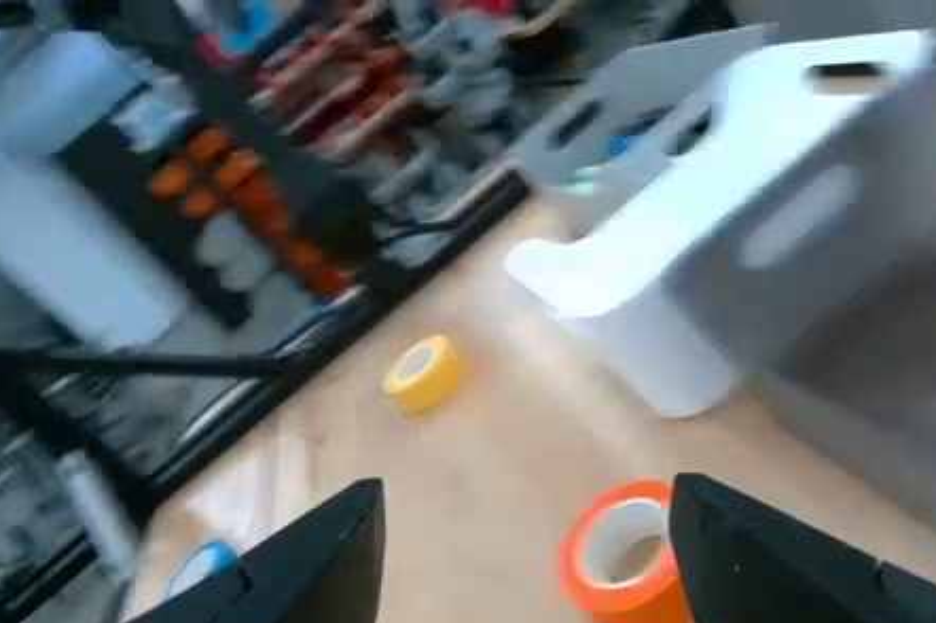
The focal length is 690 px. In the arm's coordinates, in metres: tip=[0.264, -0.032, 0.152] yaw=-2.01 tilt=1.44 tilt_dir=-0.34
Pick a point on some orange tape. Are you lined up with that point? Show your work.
Orange tape: at (642, 579)
Going straight down, the gripper lands: below the picture
Error right in the picture ~ -0.028 m
Error up in the picture ~ 0.102 m
Picture right, in the arm's axes = (cos(yaw), sin(yaw)) = (cos(-2.01), sin(-2.01)) = (-0.425, -0.905)
Picture up, in the arm's axes = (-sin(yaw), cos(yaw)) = (0.905, -0.425)
Move = error right * picture right + error up * picture up = -0.028 * (-0.425, -0.905) + 0.102 * (0.905, -0.425) = (0.104, -0.018) m
Goal = tip + move = (0.264, -0.032) + (0.104, -0.018) = (0.368, -0.050) m
Length of the move = sqrt(0.104**2 + (-0.018)**2) = 0.106 m
Lined up (within 0.02 m)? 0.106 >= 0.02, so no
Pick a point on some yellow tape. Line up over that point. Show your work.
Yellow tape: at (426, 374)
Going straight down, the gripper lands: below the picture
Error right in the picture ~ -0.136 m
Error up in the picture ~ 0.363 m
Picture right, in the arm's axes = (cos(yaw), sin(yaw)) = (cos(-2.01), sin(-2.01)) = (-0.425, -0.905)
Picture up, in the arm's axes = (-sin(yaw), cos(yaw)) = (0.905, -0.425)
Move = error right * picture right + error up * picture up = -0.136 * (-0.425, -0.905) + 0.363 * (0.905, -0.425) = (0.386, -0.031) m
Goal = tip + move = (0.264, -0.032) + (0.386, -0.031) = (0.650, -0.063) m
Length of the move = sqrt(0.386**2 + (-0.031)**2) = 0.387 m
Already lined up (within 0.02 m)? 0.387 >= 0.02, so no
